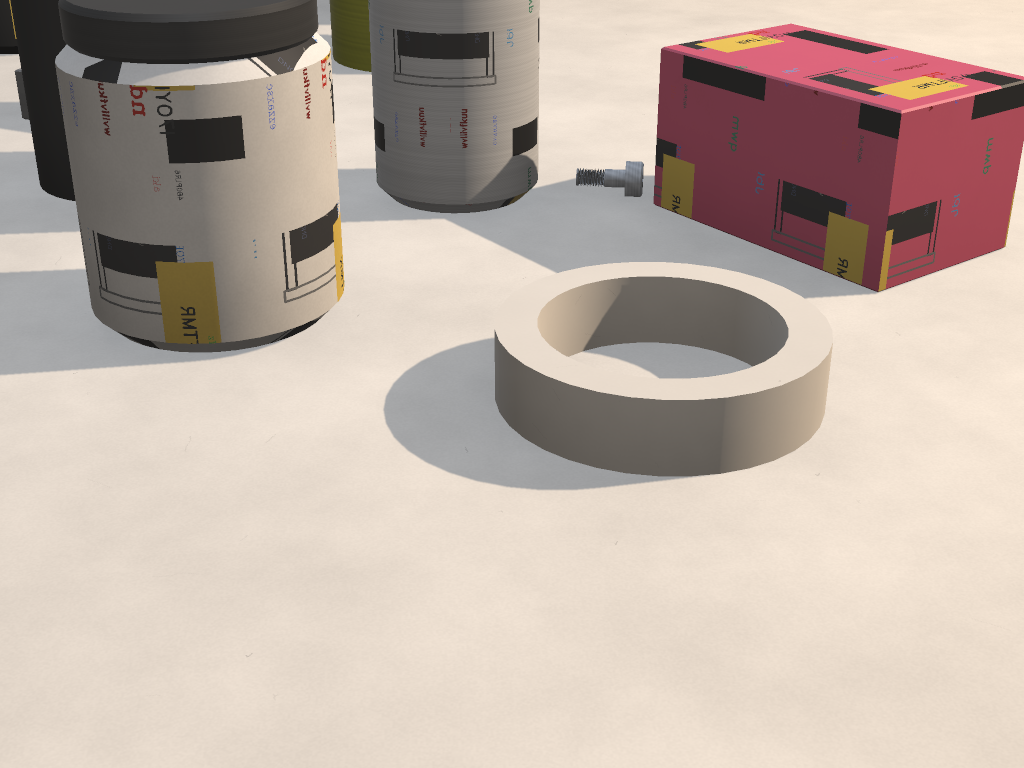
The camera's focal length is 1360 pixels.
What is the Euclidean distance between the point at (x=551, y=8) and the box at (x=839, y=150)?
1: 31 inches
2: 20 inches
2
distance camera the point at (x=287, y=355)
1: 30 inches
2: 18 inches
2
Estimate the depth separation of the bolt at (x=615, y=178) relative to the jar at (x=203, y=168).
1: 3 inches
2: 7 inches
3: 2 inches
2
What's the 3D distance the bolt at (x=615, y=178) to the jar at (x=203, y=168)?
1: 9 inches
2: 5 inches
1
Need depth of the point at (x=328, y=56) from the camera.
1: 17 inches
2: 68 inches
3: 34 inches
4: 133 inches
1
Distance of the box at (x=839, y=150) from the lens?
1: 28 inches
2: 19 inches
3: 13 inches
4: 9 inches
2
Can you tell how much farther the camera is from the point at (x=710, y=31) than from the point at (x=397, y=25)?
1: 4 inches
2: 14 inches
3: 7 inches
2
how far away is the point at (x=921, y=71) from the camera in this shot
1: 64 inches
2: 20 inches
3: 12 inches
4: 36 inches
2
